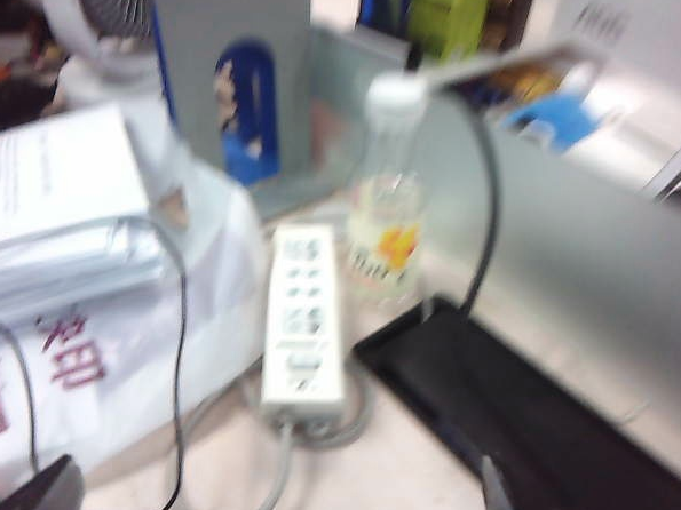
1. Robot, how far are your fingertips from the white power strip at (303, 384)?
26.1 cm
